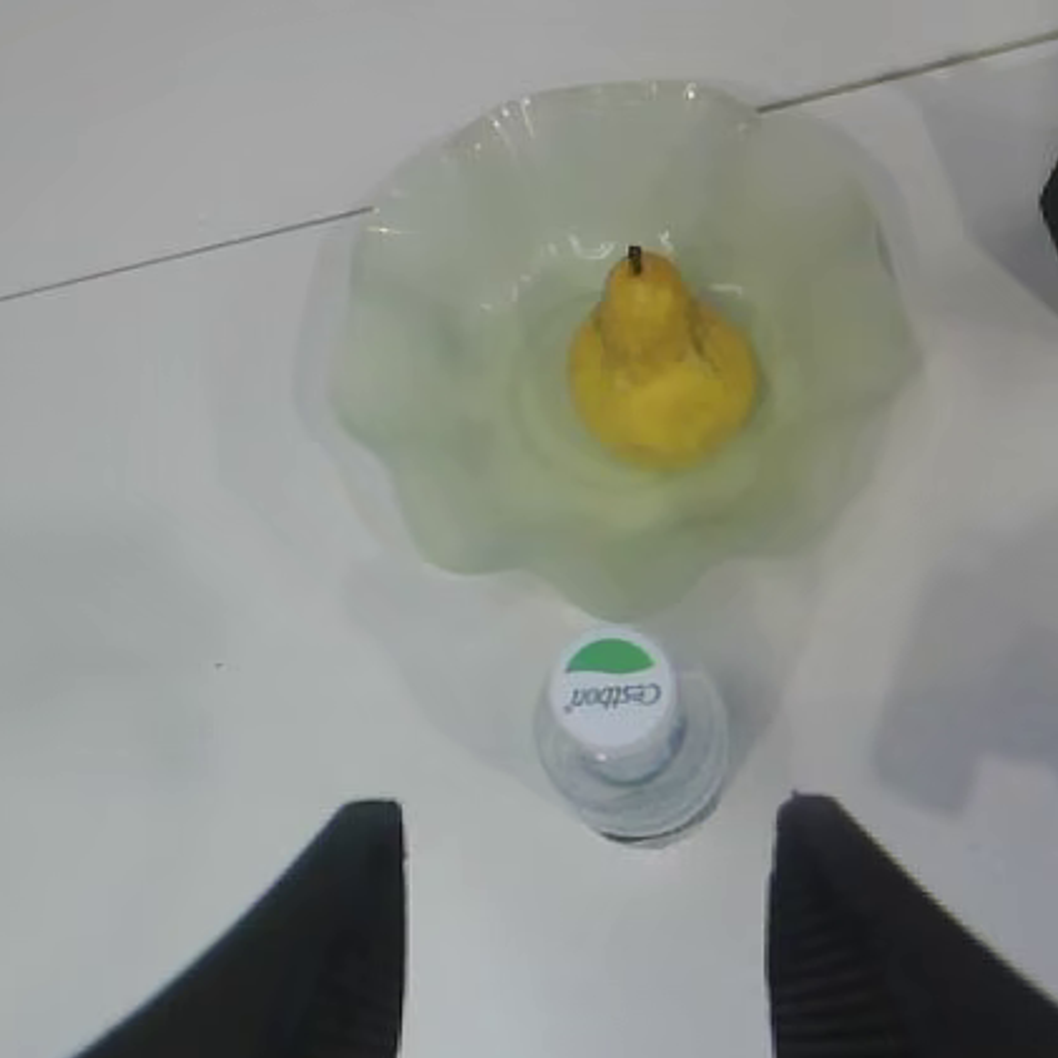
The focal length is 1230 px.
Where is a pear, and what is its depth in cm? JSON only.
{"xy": [657, 378], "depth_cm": 44.8}
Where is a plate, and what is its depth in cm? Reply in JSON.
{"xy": [433, 428], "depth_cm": 49.1}
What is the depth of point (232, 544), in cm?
51.8
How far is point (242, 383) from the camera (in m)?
0.539
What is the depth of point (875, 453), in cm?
50.0
